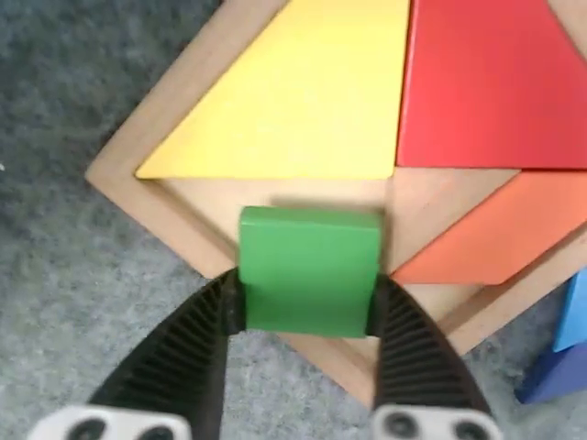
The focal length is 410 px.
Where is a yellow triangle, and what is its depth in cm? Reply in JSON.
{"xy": [303, 102], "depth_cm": 10.7}
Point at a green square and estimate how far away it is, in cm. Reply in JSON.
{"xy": [309, 269], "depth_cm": 11.0}
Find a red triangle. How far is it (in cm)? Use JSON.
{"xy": [486, 82], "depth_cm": 10.6}
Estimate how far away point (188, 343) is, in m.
0.09
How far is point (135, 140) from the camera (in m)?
0.11
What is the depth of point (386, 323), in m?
0.10
